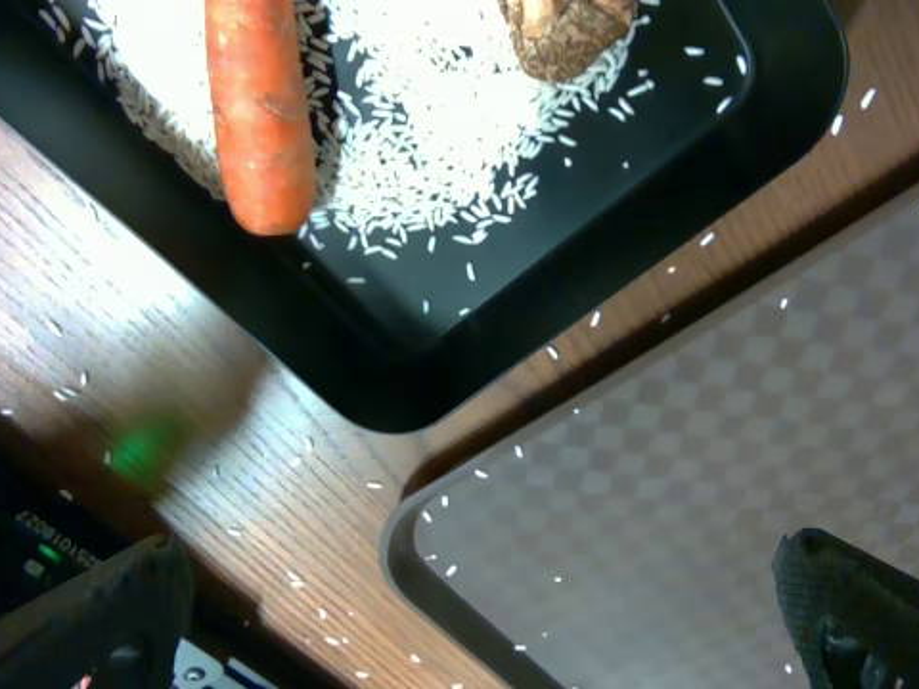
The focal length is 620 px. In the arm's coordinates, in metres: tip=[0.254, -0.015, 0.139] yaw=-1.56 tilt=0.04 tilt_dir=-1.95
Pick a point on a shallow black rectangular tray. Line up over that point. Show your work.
Shallow black rectangular tray: pixel (385, 383)
Where the gripper would land: (468, 254)
Gap right in the image ≈ -0.031 m
Gap up in the image ≈ -0.047 m
Image right, in the arm's axes = (cos(yaw), sin(yaw)) = (cos(-1.56), sin(-1.56)) = (0.011, -1.000)
Image up, in the arm's axes = (-sin(yaw), cos(yaw)) = (1.000, 0.011)
Move = gap right × image right + gap up × image up = -0.031 × (0.011, -1.000) + (-0.047) × (1.000, 0.011) = (-0.047, 0.030) m
Goal = tip + move = (0.254, -0.015) + (-0.047, 0.030) = (0.207, 0.015) m
Distance to move = √((-0.047)² + 0.030²) = 0.056 m
Lined up already (within 0.02 m)? 0.056 ≥ 0.02, so no
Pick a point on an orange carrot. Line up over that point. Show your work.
Orange carrot: pixel (261, 115)
Where the gripper would land: (468, 254)
Gap right in the image ≈ -0.059 m
Gap up in the image ≈ 0.051 m
Image right, in the arm's axes = (cos(yaw), sin(yaw)) = (cos(-1.56), sin(-1.56)) = (0.011, -1.000)
Image up, in the arm's axes = (-sin(yaw), cos(yaw)) = (1.000, 0.011)
Move = gap right × image right + gap up × image up = -0.059 × (0.011, -1.000) + 0.051 × (1.000, 0.011) = (0.050, 0.060) m
Goal = tip + move = (0.254, -0.015) + (0.050, 0.060) = (0.304, 0.045) m
Distance to move = √(0.050² + 0.060²) = 0.078 m
Lined up already (within 0.02 m)? 0.078 ≥ 0.02, so no
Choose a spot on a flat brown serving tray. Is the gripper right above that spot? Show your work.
Flat brown serving tray: pixel (787, 383)
Where the gripper would land: (468, 254)
Gap right in the image ≈ 0.131 m
Gap up in the image ≈ -0.054 m
Image right, in the arm's axes = (cos(yaw), sin(yaw)) = (cos(-1.56), sin(-1.56)) = (0.011, -1.000)
Image up, in the arm's axes = (-sin(yaw), cos(yaw)) = (1.000, 0.011)
Move = gap right × image right + gap up × image up = 0.131 × (0.011, -1.000) + (-0.054) × (1.000, 0.011) = (-0.053, -0.132) m
Goal = tip + move = (0.254, -0.015) + (-0.053, -0.132) = (0.201, -0.147) m
Distance to move = √((-0.053)² + (-0.132)²) = 0.142 m
Lined up (within 0.02 m)? 0.142 ≥ 0.02, so no
